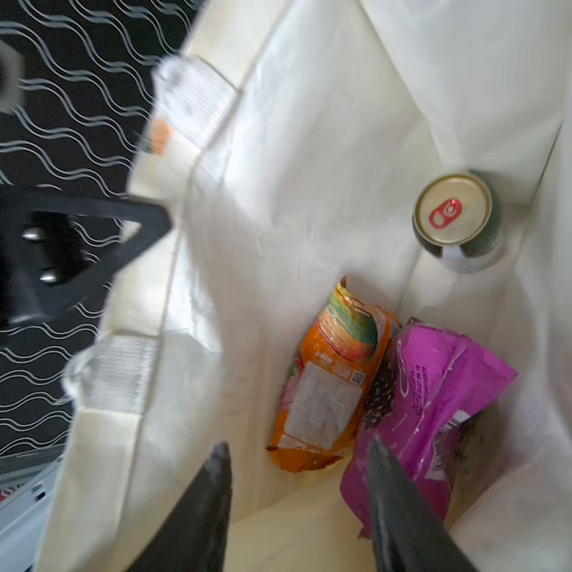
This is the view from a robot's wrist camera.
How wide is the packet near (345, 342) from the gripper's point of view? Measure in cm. around 7.1 centimetres
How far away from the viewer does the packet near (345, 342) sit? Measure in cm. around 28.0 centimetres
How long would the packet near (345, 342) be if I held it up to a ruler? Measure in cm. around 15.3 centimetres
